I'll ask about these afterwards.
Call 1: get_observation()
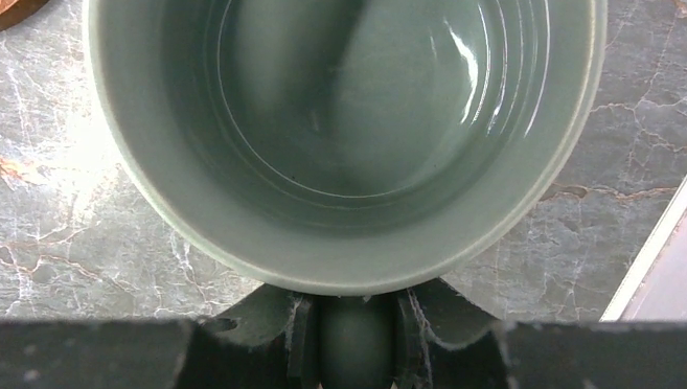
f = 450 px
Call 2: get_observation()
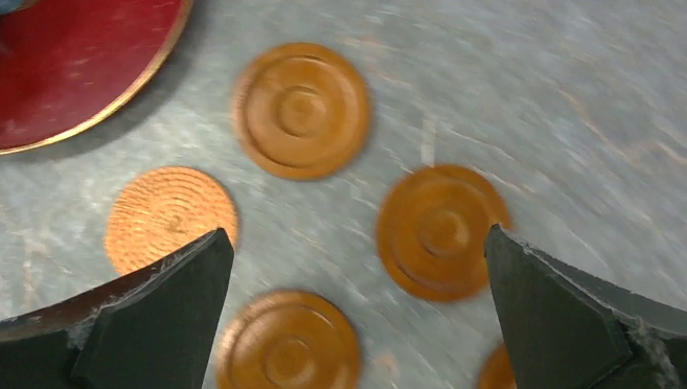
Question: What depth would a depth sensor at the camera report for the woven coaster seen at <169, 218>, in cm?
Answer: Around 35.2 centimeters.

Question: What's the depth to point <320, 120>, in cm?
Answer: Around 36.0 centimeters.

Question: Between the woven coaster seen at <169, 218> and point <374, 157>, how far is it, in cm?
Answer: Around 16.6 centimeters.

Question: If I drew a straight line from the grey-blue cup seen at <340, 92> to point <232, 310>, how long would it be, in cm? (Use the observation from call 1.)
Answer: Around 9.4 centimeters.

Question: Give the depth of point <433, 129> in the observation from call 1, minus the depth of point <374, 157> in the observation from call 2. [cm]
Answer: -21.4 centimeters.

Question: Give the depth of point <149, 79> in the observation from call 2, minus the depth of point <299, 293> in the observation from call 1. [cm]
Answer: 24.5 centimeters.

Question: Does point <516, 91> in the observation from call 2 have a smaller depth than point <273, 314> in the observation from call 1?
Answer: No.

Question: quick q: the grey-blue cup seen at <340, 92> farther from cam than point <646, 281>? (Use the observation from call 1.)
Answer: No.

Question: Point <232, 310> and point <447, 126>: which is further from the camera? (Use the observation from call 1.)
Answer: Point <447, 126>.

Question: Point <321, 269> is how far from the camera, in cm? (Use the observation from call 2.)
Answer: Around 35.9 centimeters.

